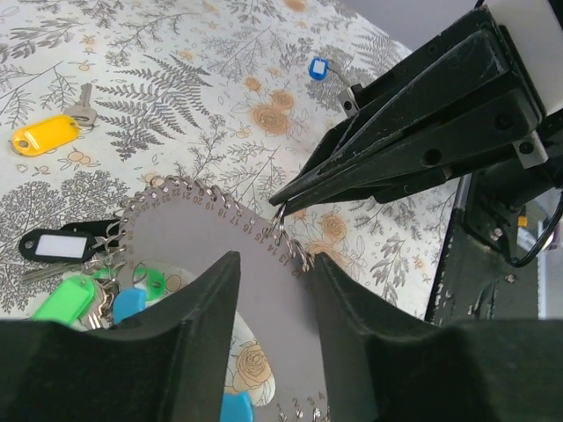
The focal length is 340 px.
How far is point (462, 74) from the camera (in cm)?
14.9
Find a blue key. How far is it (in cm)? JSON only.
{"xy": [129, 301], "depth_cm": 21.5}
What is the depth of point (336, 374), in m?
0.090
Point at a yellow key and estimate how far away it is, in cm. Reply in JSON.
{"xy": [33, 140], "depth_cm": 25.8}
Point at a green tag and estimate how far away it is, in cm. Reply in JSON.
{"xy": [69, 301], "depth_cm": 20.9}
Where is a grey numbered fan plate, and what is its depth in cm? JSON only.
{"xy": [174, 224], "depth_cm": 19.9}
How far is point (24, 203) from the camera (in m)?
0.240
